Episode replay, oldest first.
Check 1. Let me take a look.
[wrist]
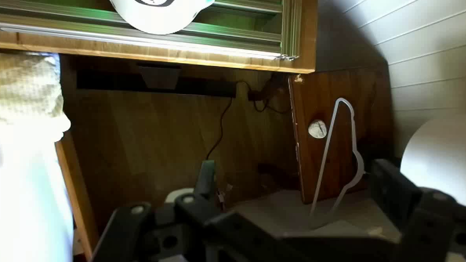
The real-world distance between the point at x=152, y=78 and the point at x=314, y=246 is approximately 32.5 inches.
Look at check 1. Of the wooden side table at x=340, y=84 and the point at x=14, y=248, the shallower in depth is the point at x=14, y=248.
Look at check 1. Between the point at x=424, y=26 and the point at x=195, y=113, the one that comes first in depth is the point at x=424, y=26.
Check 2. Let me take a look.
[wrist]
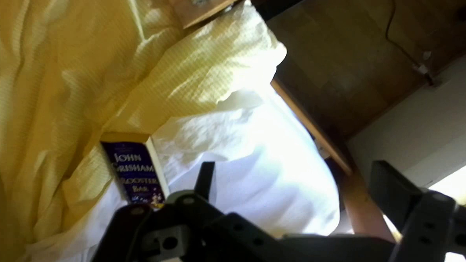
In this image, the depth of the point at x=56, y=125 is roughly 24.7 inches.
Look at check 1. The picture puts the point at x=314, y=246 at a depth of 3.6 inches.
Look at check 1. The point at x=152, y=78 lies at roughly 33.5 inches from the camera.
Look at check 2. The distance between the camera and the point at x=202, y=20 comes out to 21.4 inches.
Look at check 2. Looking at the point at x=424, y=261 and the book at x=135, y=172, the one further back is the book at x=135, y=172.
